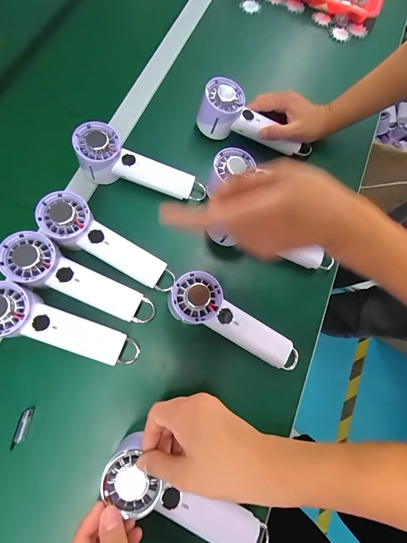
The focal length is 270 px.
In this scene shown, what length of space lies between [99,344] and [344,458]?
0.287m

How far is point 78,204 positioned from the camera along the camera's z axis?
1.195 ft

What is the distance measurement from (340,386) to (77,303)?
3.624 feet

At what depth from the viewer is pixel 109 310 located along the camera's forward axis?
0.389 m

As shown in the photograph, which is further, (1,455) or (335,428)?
(335,428)

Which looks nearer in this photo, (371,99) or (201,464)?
(201,464)

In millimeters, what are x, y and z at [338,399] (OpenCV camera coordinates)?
(530, 503, 1077)

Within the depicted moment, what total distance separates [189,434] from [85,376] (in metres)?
0.218

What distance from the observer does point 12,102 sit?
65.0 cm

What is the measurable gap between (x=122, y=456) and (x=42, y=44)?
2.336ft

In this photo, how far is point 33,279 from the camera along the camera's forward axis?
0.332 m

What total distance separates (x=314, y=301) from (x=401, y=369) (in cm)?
74.9

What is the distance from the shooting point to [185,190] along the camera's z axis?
42.5 cm

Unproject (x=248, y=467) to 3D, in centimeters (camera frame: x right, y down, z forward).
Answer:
(3.7, 16.0, 22.3)

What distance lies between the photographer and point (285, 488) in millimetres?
212

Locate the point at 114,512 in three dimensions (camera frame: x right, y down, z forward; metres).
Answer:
(-0.086, 0.233, 0.265)

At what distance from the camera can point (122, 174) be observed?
41.4 cm

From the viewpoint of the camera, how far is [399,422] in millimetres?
856

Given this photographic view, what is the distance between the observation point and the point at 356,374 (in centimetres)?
110.4

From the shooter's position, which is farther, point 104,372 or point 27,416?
point 104,372

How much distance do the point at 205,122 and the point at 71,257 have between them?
0.295 meters

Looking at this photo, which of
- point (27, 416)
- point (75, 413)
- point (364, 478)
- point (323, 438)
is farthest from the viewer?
point (323, 438)

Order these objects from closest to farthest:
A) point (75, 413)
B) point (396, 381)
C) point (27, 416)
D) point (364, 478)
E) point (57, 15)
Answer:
point (364, 478)
point (27, 416)
point (75, 413)
point (57, 15)
point (396, 381)
